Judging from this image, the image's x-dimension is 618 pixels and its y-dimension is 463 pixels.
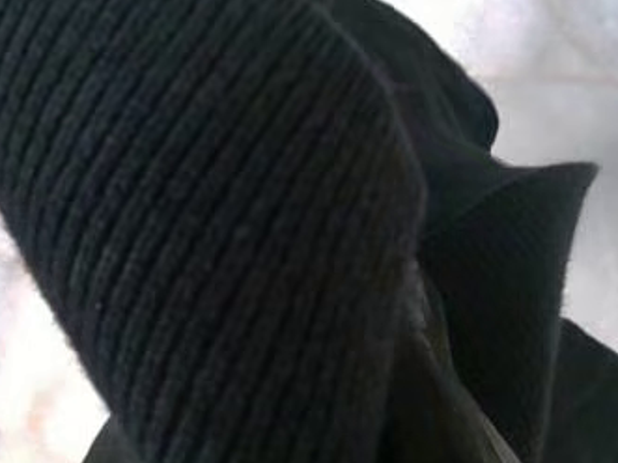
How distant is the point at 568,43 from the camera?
74.0cm

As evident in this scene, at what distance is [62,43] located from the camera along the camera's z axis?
0.056 m

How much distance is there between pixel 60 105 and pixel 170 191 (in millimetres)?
11

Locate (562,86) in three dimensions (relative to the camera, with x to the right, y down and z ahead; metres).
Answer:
(0.235, -0.134, 0.743)

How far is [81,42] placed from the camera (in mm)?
56

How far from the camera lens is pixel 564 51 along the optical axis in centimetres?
74.2

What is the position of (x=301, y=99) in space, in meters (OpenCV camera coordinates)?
(-0.001, -0.010, 0.058)

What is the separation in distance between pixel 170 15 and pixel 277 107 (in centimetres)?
1.1

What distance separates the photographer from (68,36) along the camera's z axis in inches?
2.21

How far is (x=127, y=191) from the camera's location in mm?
55

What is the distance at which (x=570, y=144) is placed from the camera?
743 millimetres

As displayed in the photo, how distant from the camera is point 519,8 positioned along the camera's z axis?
756mm

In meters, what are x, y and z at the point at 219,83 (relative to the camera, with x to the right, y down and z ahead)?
(-0.007, -0.011, 0.056)

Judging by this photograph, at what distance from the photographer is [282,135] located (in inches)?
2.24
